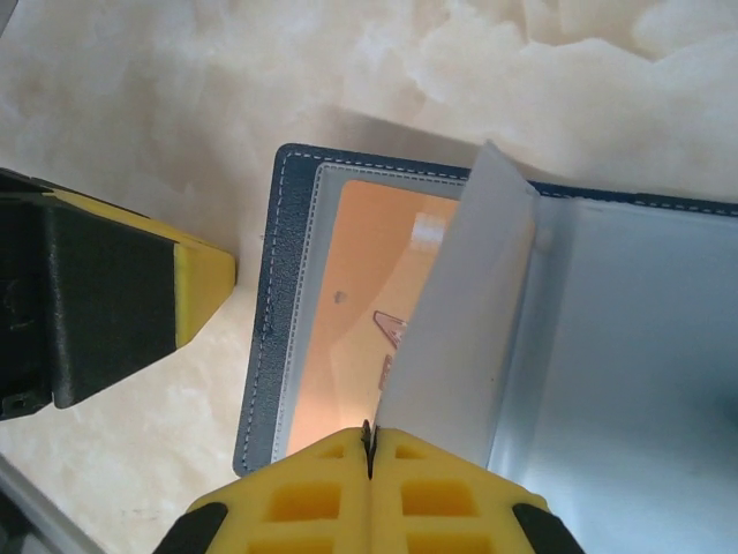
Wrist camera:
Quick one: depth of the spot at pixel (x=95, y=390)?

~13.4 cm

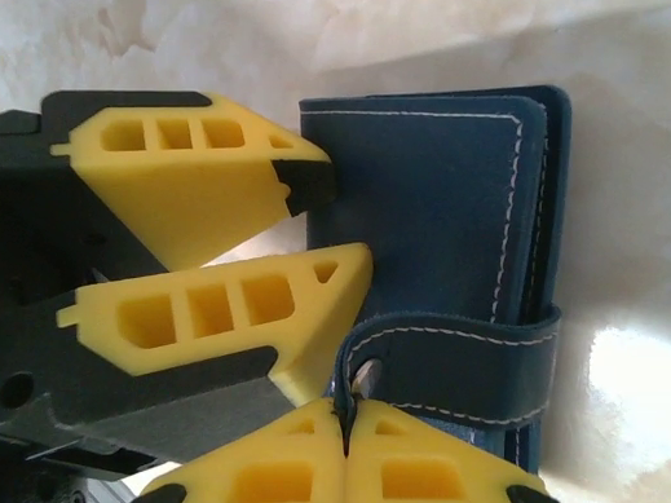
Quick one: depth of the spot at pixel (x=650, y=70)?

~9.3 cm

